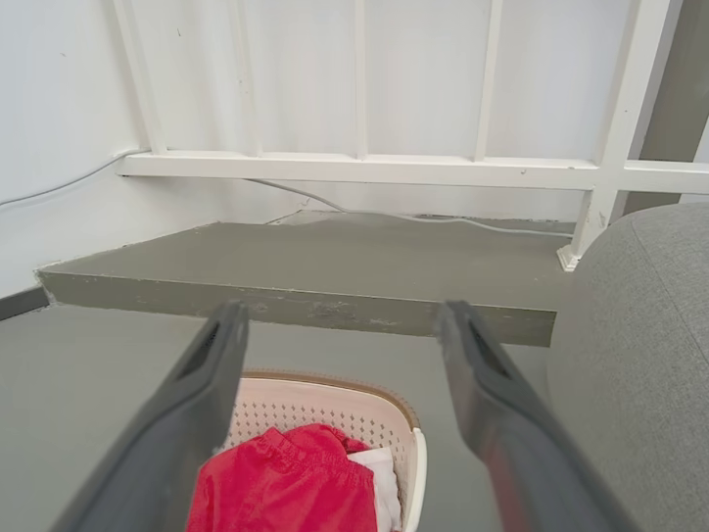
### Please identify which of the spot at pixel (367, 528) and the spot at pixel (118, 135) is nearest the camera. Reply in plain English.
Looks like the spot at pixel (367, 528).

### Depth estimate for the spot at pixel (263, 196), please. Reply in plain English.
About 111.4 cm from the camera.

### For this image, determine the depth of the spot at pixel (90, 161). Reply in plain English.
Maybe 86.5 cm.

